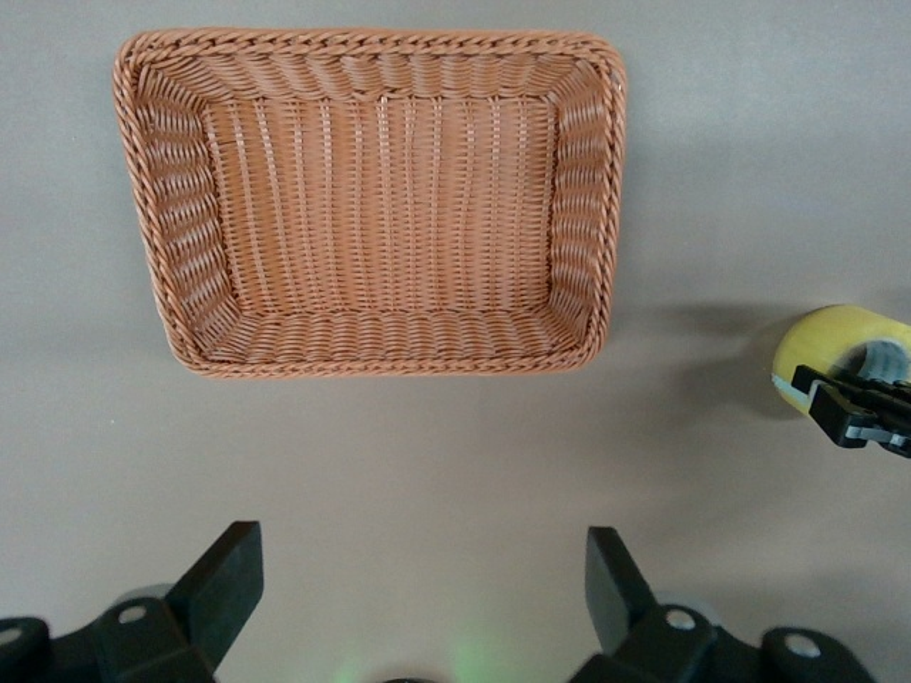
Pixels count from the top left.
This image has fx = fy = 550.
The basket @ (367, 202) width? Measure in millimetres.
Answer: 242mm
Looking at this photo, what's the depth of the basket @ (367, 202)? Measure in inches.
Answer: 17.6in
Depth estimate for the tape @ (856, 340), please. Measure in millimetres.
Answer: 459mm
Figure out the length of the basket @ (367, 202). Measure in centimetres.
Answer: 34.3cm
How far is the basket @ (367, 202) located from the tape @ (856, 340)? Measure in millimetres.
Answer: 423mm
